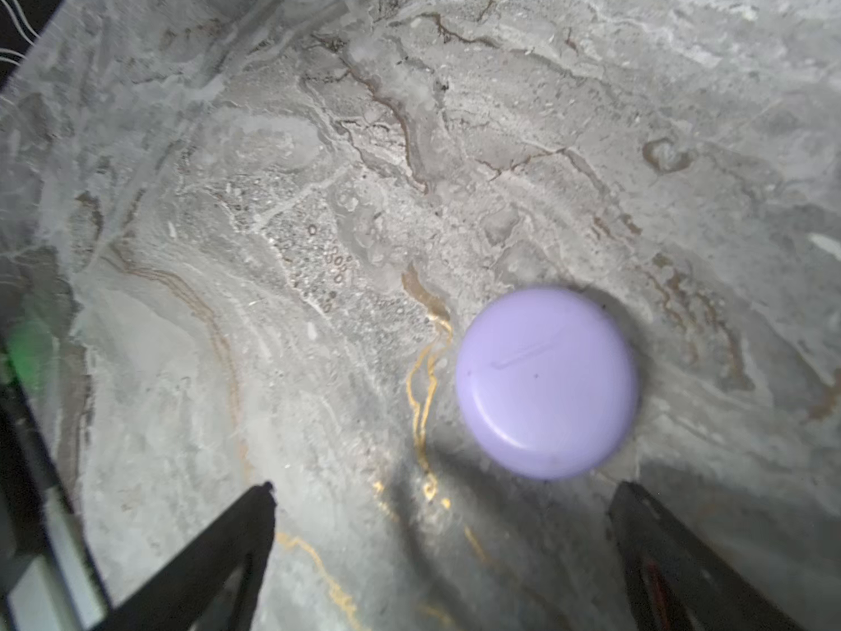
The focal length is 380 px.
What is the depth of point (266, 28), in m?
0.211
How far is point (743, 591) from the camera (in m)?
0.062
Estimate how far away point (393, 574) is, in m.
0.118
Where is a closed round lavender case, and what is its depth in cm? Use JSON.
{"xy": [546, 382], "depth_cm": 9.8}
